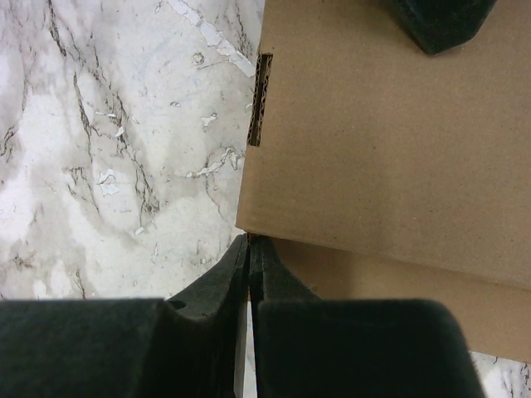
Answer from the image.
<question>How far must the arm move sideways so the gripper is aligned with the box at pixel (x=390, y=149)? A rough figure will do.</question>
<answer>5 cm to the right</answer>
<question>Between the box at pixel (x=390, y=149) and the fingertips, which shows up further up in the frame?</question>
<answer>the box at pixel (x=390, y=149)</answer>
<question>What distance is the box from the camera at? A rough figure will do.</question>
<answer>10 cm</answer>
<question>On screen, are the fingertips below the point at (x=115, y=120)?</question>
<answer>yes</answer>
